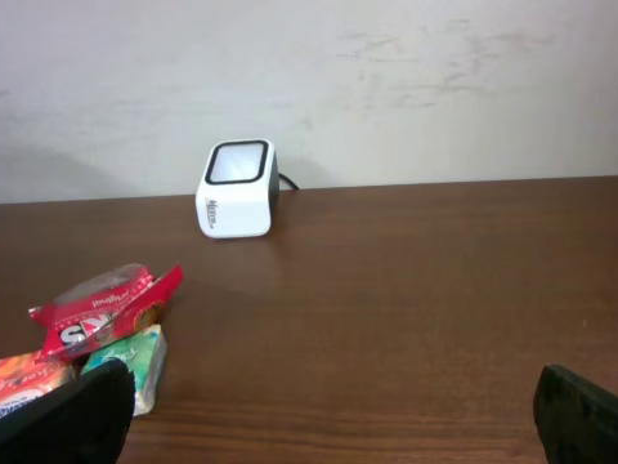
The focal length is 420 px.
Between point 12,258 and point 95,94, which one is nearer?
point 12,258

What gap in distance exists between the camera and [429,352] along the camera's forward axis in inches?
12.79

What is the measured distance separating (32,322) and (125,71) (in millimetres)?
348

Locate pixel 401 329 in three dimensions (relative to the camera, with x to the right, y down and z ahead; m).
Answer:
(0.078, 0.082, 0.350)

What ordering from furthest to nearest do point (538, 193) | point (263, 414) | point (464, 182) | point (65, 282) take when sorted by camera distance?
point (464, 182) → point (538, 193) → point (65, 282) → point (263, 414)

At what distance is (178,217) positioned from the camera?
1.967ft

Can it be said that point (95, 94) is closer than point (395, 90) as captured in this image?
No

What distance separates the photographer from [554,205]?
1.660 ft

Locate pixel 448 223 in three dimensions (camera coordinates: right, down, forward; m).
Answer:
(0.170, -0.010, 0.497)

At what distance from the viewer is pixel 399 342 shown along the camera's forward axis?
339mm

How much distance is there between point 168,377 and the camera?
1.106 feet

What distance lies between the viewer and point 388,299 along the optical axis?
0.387 meters

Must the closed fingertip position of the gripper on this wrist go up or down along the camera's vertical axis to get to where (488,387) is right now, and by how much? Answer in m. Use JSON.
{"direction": "down", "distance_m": 0.076}

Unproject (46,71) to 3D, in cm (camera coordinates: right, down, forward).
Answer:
(-36.3, -22.3, 59.7)

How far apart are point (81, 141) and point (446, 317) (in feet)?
1.915

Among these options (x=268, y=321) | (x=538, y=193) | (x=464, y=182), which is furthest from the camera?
(x=464, y=182)

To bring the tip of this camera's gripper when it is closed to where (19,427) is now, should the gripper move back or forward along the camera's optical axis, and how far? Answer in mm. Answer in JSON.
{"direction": "back", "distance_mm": 29}

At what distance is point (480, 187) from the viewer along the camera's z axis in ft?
1.885

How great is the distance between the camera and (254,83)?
565 millimetres

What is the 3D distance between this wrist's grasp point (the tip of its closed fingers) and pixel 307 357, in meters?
0.250

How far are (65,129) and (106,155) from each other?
0.066 m

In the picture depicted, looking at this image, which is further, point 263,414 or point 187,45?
point 187,45

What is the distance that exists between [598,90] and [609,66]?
30 millimetres

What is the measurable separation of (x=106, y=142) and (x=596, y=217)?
0.675 m

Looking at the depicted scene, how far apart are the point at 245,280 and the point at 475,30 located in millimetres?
403

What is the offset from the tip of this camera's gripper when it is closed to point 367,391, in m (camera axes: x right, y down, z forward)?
(0.038, 0.081, 0.206)

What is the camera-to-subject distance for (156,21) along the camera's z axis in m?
0.542
